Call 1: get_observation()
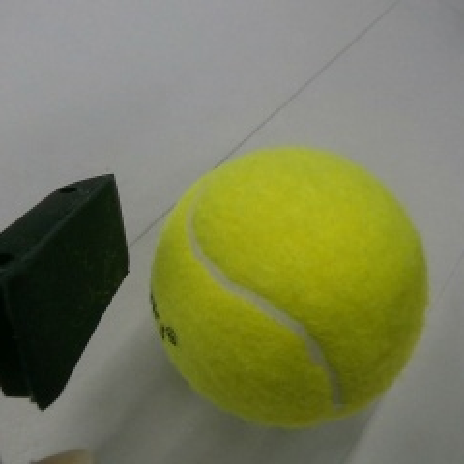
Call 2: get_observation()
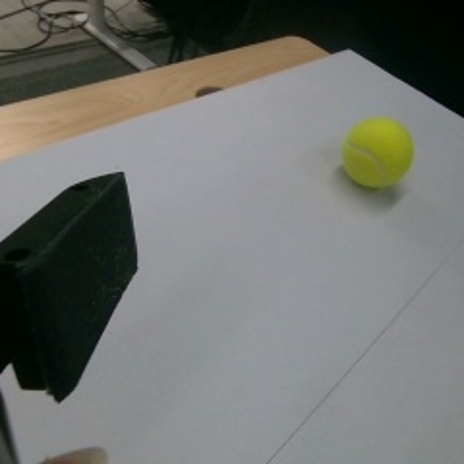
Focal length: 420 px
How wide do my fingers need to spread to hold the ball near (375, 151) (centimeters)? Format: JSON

{"estimate_cm": 6.4}

